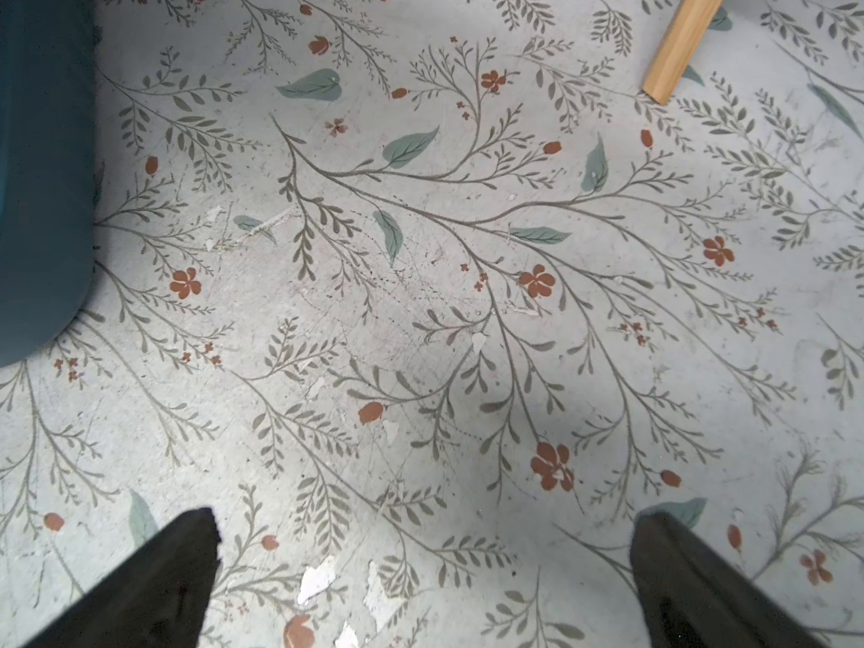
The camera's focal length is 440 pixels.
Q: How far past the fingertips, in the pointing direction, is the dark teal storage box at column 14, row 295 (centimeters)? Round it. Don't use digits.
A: Seven centimetres.
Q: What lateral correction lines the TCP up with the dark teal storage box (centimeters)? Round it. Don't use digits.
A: Fourteen centimetres to the left.
